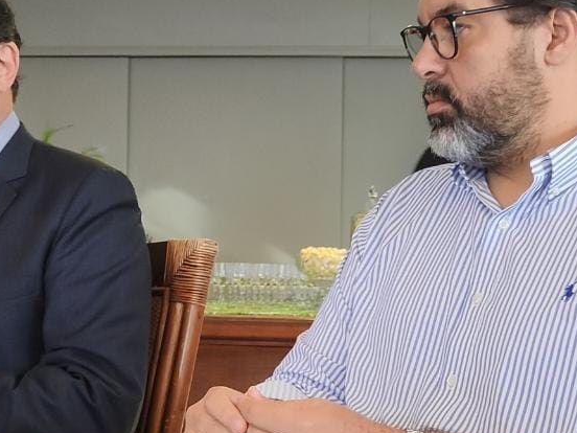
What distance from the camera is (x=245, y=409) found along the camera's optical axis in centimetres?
109

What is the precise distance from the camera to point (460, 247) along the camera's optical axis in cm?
158

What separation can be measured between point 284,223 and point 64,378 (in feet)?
20.0

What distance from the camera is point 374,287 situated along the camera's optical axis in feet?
5.44

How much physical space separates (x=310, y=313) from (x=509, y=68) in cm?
191

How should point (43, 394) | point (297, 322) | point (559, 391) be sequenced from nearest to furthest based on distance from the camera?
point (559, 391) → point (43, 394) → point (297, 322)

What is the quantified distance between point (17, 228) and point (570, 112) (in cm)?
85

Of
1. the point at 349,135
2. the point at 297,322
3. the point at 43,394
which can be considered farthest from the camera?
the point at 349,135

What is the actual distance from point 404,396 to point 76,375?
0.49m

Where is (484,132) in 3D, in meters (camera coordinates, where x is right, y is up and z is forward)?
(0.27, 0.12, 1.63)

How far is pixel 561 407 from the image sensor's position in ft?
4.51

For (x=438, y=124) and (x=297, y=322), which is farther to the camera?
(x=297, y=322)

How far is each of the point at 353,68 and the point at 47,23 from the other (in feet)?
6.91

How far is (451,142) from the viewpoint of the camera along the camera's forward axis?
166 cm

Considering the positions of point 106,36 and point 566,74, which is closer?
point 566,74

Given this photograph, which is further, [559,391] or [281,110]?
[281,110]

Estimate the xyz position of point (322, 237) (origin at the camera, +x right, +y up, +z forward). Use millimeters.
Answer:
(225, -141, 7689)

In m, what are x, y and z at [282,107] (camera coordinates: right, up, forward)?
(-0.04, 0.72, 7.78)

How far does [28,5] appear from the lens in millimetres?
8055

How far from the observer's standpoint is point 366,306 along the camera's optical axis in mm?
1651

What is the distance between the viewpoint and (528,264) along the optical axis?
1.47 meters

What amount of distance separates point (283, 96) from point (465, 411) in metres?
6.45

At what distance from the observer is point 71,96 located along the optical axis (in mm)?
8088
